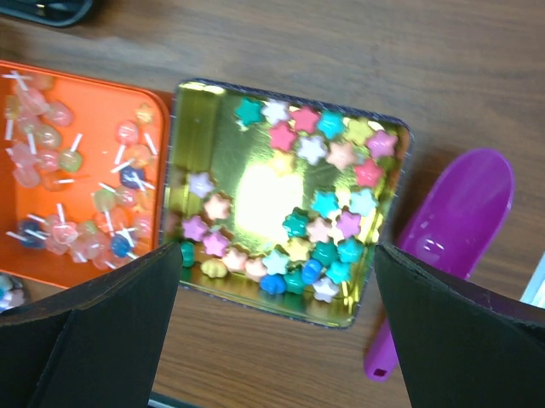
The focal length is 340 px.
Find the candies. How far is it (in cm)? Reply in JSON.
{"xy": [324, 213], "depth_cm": 28.4}
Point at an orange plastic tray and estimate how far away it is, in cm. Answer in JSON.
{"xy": [103, 94], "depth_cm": 30.0}
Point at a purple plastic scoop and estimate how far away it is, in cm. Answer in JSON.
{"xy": [460, 213], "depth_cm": 25.4}
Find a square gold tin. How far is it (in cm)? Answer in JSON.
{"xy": [256, 195], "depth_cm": 30.0}
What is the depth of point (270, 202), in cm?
30.0
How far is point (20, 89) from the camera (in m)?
0.30
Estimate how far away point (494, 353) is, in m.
0.07
